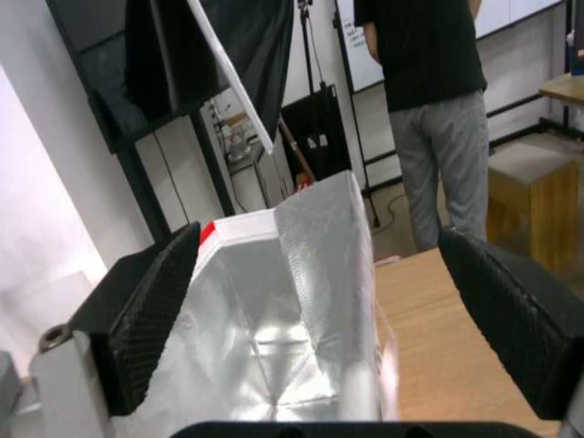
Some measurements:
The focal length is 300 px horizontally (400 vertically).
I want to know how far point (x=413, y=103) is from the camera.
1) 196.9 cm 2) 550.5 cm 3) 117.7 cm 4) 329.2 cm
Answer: 3
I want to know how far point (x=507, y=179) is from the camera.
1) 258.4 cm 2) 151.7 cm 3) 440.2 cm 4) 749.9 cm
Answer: 2
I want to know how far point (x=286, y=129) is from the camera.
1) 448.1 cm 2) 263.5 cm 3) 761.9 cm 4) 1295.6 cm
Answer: 2
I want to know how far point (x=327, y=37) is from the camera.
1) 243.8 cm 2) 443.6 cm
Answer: 1
